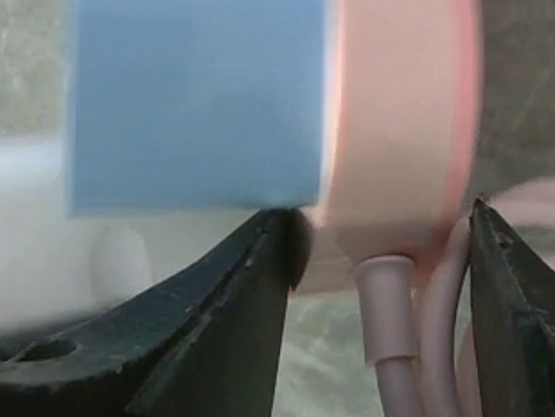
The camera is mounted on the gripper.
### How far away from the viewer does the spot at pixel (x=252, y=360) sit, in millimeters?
119

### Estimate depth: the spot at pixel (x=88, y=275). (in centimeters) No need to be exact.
15

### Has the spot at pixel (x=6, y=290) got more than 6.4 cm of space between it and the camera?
Yes

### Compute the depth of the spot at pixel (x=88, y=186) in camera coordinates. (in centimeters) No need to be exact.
13

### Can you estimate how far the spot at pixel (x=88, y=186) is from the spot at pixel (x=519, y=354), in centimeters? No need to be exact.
8

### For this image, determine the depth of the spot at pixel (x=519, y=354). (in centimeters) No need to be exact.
9

